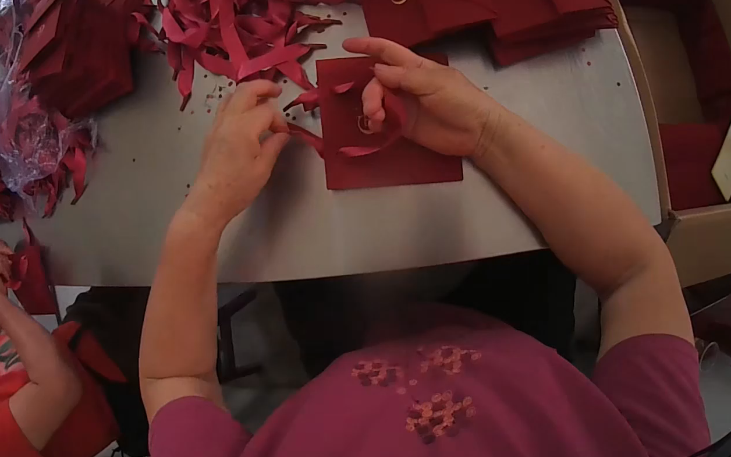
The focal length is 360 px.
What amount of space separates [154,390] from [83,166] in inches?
14.12

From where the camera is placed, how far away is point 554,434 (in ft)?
0.62

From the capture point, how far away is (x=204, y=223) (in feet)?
0.97

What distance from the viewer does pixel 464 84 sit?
0.29 metres

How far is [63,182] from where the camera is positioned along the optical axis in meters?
0.43

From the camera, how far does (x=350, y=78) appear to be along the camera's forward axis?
33.6cm

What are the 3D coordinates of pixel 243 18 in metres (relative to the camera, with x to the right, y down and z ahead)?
(-0.145, -0.260, 0.369)

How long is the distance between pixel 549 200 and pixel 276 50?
1.100 feet

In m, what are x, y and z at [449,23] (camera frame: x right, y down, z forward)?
(0.090, -0.202, 0.311)

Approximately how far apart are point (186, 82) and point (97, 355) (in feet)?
1.89

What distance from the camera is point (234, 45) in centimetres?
37.0

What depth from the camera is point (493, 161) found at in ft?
1.04

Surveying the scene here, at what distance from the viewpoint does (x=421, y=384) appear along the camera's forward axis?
0.29 metres

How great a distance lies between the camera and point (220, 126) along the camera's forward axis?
0.983 feet

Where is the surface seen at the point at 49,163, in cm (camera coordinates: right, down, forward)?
(-46.2, -8.9, 36.8)

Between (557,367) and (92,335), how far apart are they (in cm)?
83.2
